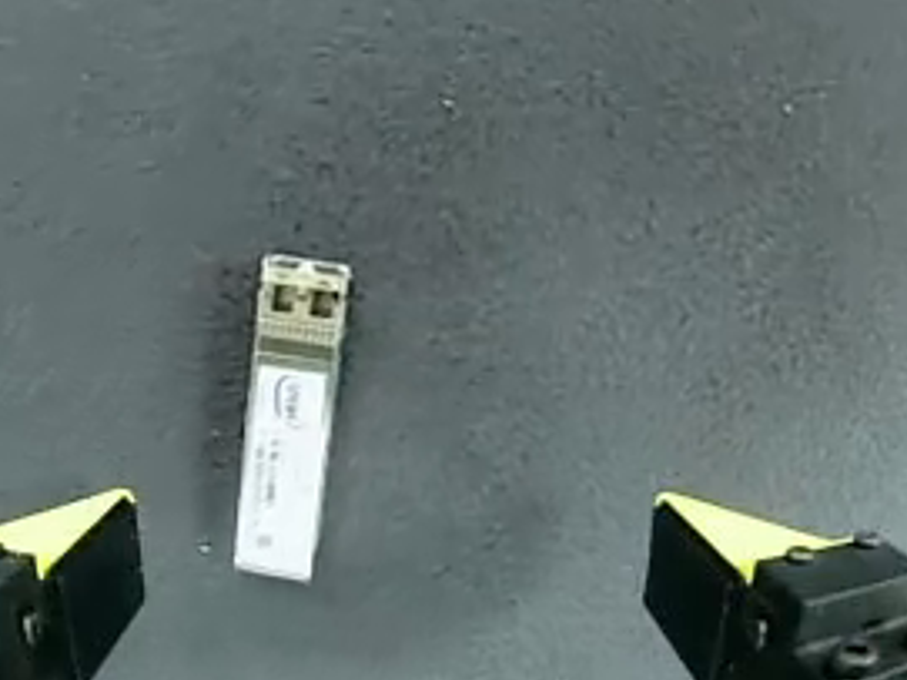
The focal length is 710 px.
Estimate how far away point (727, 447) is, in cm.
12.1
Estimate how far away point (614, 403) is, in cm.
12.1
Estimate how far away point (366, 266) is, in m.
0.121
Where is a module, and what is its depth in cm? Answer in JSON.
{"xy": [292, 463], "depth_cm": 11.3}
